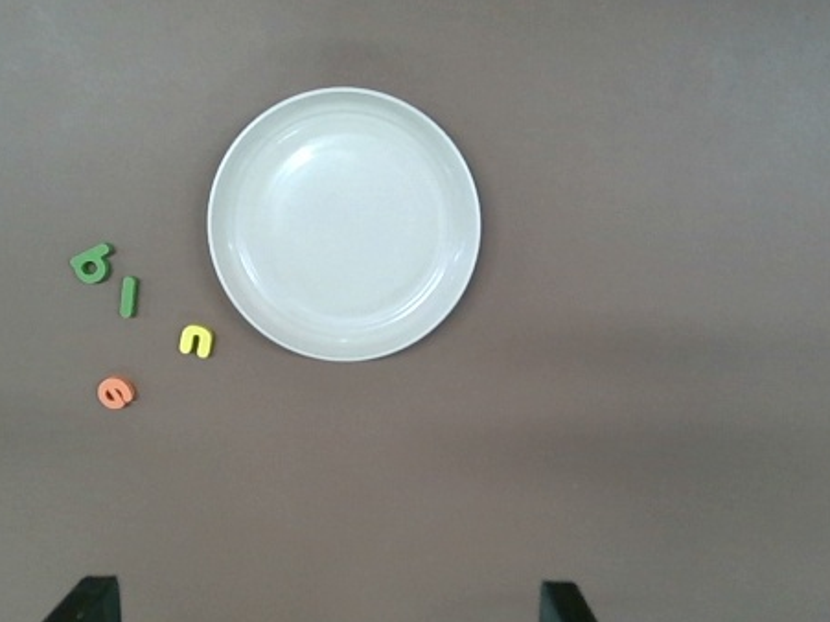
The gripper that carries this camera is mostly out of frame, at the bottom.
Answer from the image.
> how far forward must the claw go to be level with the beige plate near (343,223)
39.1 centimeters
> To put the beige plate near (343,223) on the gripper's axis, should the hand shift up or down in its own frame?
up
